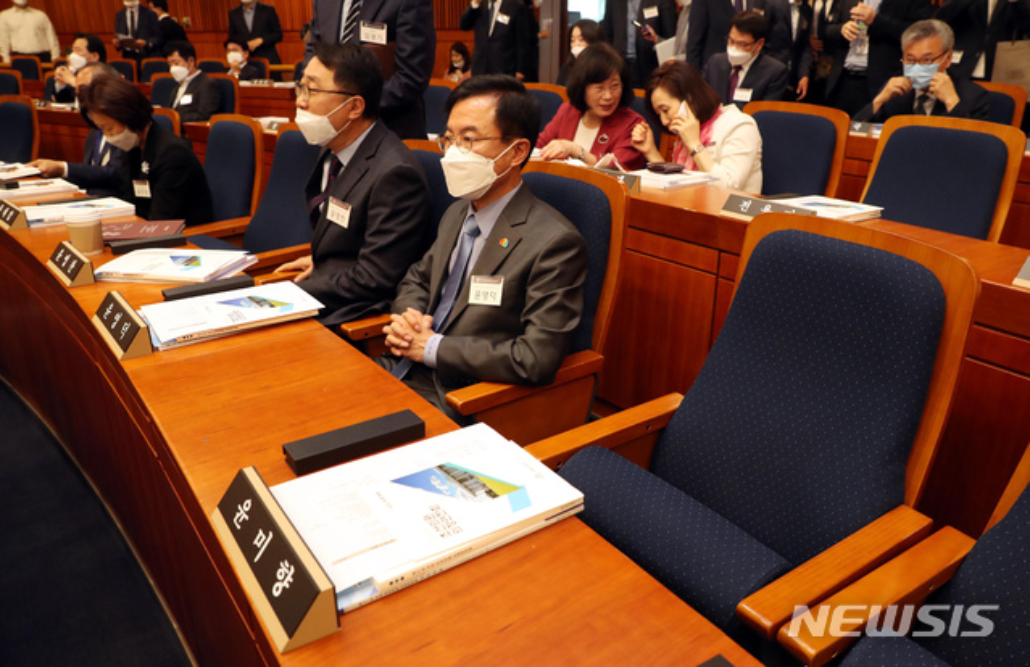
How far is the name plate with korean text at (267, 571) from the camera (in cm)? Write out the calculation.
Edges: (236, 472), (325, 637)
True span ≈ 20.1 cm
Apparent span = √((325 - 236)² + (637 - 472)²) = 187 px
Focal length ≈ 730 px
Depth = focal length × true span / apparent span = 730 × 20.1 / 187 = 78.5 cm
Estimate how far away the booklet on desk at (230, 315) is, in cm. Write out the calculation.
Edges: (149, 332), (315, 298)
True span ≈ 36.6 cm
Apparent span = √((315 - 149)² + (332 - 298)²) = 169 px
Depth = focal length × true span / apparent span = 730 × 36.6 / 169 = 158.1 cm
